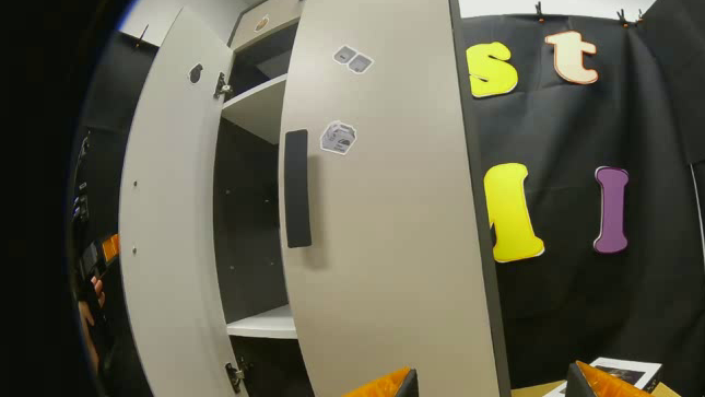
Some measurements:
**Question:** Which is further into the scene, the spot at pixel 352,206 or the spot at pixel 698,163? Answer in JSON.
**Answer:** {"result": "spot at pixel 698,163"}

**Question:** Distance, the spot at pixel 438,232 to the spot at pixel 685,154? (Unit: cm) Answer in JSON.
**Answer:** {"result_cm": 110.3}

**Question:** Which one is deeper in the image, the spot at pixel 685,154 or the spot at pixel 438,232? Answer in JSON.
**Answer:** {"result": "spot at pixel 685,154"}

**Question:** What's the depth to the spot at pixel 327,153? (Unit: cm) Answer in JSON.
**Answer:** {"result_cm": 42.8}

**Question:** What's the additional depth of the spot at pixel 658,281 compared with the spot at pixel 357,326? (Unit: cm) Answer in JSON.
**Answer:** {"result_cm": 35.0}

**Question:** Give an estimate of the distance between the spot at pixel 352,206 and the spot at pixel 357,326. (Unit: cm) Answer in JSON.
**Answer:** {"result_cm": 15.6}

